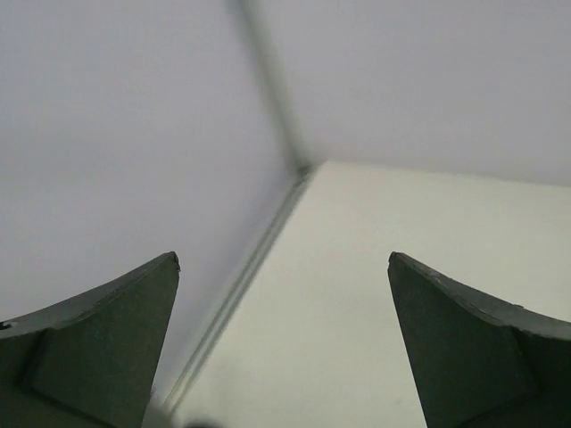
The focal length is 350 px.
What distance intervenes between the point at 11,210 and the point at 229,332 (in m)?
0.35

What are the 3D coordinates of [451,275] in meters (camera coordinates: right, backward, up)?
(0.253, -0.536, -0.087)

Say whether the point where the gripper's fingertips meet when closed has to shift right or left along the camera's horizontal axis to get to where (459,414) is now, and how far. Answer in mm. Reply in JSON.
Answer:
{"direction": "right", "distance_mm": 46}

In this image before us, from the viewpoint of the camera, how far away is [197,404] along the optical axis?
521 mm

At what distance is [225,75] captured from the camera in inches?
23.42

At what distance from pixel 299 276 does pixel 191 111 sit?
1.075ft

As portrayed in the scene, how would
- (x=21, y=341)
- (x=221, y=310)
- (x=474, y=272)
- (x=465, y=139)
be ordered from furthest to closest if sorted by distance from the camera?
(x=221, y=310), (x=465, y=139), (x=474, y=272), (x=21, y=341)

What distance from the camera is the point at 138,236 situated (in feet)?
1.67

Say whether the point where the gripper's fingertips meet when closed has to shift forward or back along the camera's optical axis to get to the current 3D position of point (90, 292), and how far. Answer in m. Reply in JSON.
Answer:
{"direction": "back", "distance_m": 0.051}

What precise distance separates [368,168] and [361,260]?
0.773ft

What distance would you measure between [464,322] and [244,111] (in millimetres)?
624

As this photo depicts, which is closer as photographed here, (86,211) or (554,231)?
(86,211)

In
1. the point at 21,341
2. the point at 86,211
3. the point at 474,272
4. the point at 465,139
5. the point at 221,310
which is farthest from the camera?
the point at 221,310

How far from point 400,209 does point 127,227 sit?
1.521 feet

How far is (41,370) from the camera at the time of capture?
0.07 m

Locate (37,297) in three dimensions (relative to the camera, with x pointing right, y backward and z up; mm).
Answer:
(-292, -404, -91)

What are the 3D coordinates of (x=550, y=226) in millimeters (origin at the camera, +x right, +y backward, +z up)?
(411, -542, -10)

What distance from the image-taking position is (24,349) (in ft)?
0.20

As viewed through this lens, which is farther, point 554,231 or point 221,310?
point 221,310

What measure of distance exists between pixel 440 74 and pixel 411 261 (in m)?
0.51

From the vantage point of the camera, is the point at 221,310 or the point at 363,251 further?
the point at 221,310

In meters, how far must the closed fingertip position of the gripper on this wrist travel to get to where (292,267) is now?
0.49

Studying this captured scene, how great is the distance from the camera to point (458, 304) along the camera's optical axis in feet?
0.29

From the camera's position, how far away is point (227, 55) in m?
0.59

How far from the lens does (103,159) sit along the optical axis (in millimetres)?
442

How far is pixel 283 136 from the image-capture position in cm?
77.0

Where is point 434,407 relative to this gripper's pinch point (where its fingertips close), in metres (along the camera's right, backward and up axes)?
(0.046, 0.045, -0.039)
